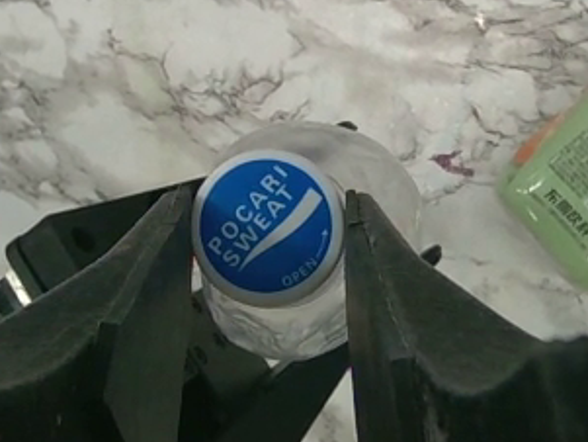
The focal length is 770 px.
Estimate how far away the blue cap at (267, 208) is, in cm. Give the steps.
Physical size ≈ 2.9 cm
Opposite edges: (267, 151), (267, 306)
Size in the image = 306 - 151 = 155 px
Distance from the camera = focal length · physical size / size in the image = 770 · 2.9 / 155 = 14.4 cm
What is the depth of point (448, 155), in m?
0.474
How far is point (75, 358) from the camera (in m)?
0.074
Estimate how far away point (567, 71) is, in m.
0.448
